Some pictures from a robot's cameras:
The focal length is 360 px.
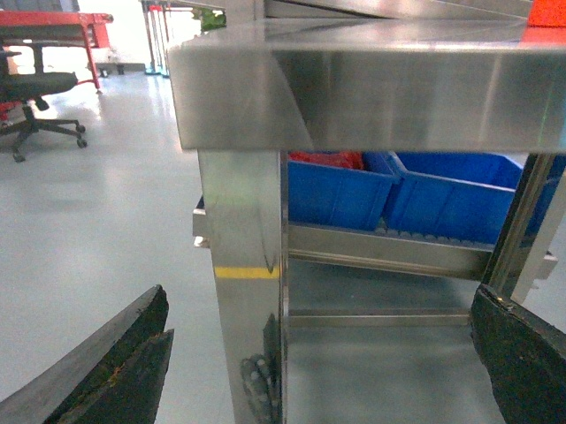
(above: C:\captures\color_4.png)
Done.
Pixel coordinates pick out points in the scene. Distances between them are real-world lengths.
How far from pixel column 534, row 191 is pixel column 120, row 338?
I get 90.8 cm.
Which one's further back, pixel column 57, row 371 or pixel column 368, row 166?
Pixel column 368, row 166.
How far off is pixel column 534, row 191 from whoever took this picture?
Depth: 77.3 cm.
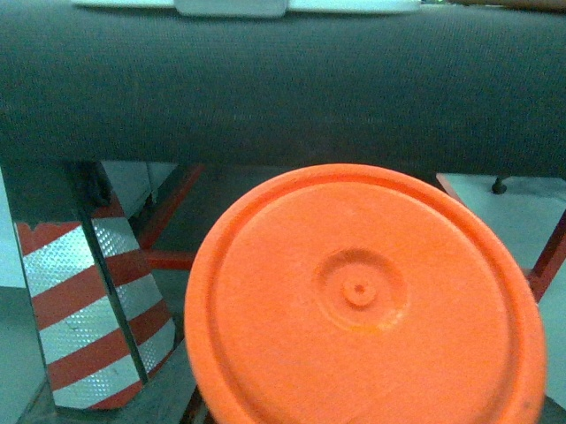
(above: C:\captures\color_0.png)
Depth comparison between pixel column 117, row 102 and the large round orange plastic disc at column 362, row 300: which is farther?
I think pixel column 117, row 102.
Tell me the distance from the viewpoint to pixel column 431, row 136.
It's about 18.8 cm away.
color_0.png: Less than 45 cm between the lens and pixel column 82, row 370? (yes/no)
no
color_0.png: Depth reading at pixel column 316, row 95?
Roughly 18.4 cm.
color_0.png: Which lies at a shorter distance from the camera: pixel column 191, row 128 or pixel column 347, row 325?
That's pixel column 347, row 325.
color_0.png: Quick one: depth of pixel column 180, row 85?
18.7 cm, roughly.
